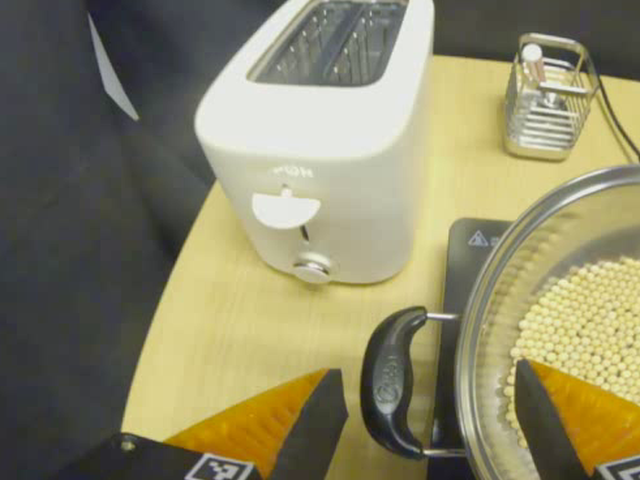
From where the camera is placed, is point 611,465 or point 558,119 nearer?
point 611,465

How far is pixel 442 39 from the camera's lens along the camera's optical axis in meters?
0.49

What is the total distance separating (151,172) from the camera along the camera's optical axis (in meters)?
0.74

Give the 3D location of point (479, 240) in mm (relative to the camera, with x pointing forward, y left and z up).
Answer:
(285, -114, -2)

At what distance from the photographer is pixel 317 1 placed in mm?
305

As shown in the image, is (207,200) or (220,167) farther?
(207,200)

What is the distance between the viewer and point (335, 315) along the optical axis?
1.073 ft

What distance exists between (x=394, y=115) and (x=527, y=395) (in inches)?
6.40

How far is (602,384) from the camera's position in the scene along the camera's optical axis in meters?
0.20

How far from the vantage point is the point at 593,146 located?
38.3 centimetres

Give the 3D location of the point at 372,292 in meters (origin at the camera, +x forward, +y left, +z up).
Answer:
(0.333, -0.040, -0.049)

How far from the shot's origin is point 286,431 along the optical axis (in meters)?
0.11

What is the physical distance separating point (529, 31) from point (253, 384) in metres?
0.57

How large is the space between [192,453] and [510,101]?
17.27 inches

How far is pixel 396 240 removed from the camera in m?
0.28

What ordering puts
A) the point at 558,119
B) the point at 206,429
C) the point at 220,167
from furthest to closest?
the point at 558,119, the point at 220,167, the point at 206,429

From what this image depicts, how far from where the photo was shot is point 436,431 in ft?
0.73

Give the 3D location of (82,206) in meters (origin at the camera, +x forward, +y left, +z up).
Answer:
(0.591, 0.388, 0.040)

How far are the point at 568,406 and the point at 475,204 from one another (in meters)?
0.29

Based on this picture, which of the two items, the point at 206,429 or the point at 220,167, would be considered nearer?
the point at 206,429

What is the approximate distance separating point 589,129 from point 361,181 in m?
0.36

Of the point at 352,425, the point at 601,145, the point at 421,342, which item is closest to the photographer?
the point at 352,425

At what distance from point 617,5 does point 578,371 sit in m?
0.53
